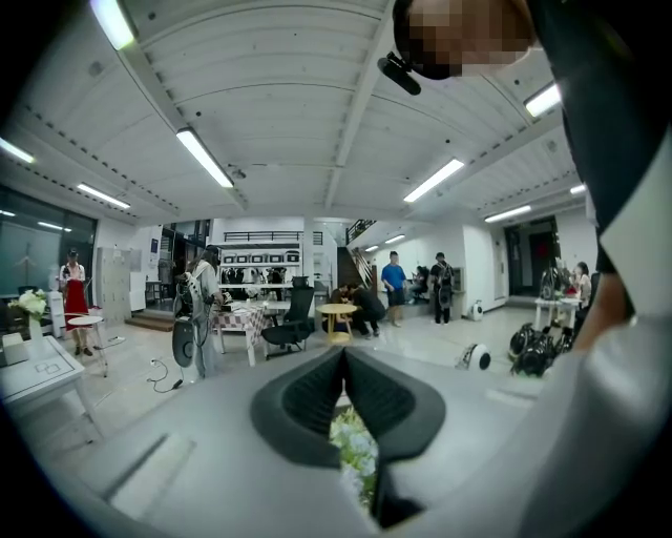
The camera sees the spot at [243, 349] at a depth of 7.1 ft.
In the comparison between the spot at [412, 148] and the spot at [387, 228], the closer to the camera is the spot at [412, 148].
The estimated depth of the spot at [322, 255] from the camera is 16.4 ft.
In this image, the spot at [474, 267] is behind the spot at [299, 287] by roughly 4.2 ft.
